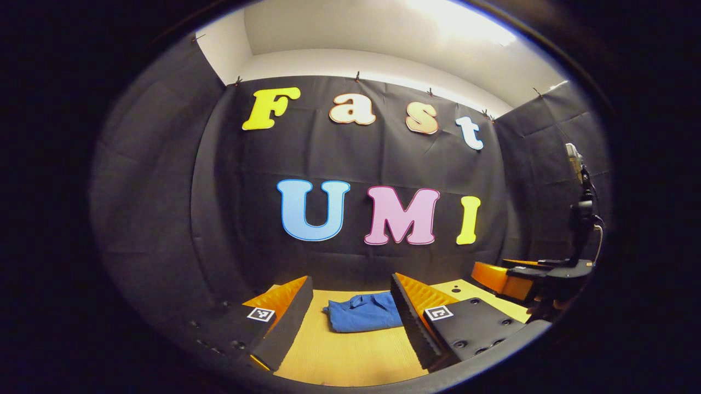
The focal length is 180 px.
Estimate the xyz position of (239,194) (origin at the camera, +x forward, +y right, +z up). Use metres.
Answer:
(0.754, -0.558, 0.039)

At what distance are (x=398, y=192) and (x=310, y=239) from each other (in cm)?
47.7

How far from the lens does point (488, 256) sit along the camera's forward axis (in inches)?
32.30

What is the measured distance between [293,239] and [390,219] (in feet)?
1.539

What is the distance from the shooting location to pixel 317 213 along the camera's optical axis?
0.783 meters

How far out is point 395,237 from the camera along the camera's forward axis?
2.604ft

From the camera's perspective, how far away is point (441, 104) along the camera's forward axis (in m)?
0.835

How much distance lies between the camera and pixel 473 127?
808 millimetres

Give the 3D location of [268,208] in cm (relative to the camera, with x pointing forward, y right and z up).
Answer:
(77.1, -38.8, -4.1)

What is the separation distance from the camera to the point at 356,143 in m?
0.799

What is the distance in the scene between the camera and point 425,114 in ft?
2.656

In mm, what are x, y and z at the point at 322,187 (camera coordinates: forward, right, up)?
(790, -126, 72)

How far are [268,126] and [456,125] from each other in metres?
1.071

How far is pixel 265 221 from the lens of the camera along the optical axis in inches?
30.24

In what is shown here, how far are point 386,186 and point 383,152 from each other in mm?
187

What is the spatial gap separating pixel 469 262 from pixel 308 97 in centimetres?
142.8

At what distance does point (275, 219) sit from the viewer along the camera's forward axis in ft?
2.535

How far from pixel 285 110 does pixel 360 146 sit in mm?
469
